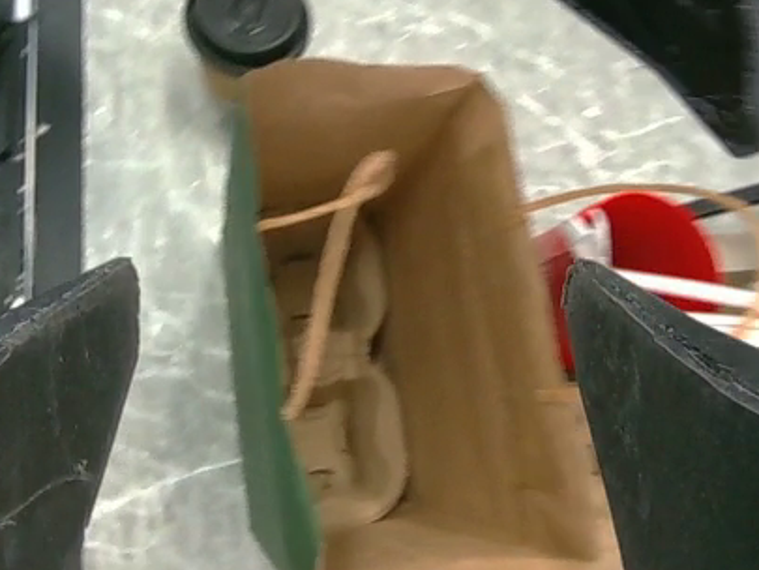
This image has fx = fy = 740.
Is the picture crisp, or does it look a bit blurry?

A bit blurry

left/right distance from the fingertips to the cardboard cup carrier @ (347,396)
A rough figure will do.

2 cm left

Depth of the cardboard cup carrier @ (347,396) from the viewer? A rough figure will do.

51 cm

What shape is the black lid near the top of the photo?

Round

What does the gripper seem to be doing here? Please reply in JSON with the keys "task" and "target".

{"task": "reaching toward an open paper bag, perhaps to pack or unpack it", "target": "brown paper bag"}

